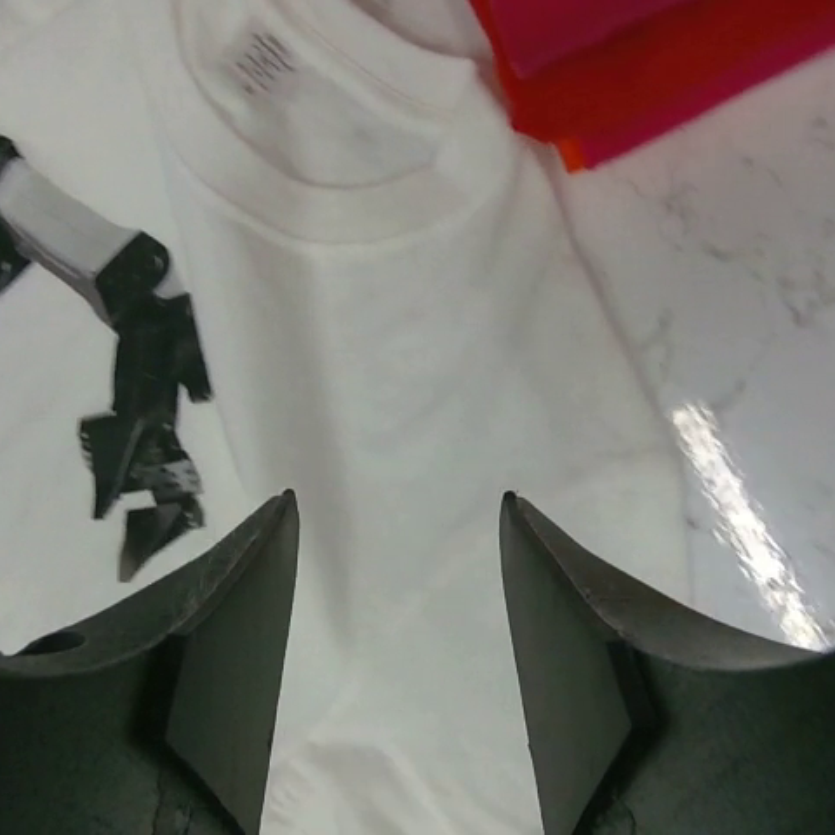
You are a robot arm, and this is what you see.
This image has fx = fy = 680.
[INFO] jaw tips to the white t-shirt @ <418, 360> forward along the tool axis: 112 millimeters
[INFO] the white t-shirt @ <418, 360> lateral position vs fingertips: right 8 millimeters
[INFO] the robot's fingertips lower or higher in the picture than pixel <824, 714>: higher
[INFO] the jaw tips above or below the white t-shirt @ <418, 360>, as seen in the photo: below
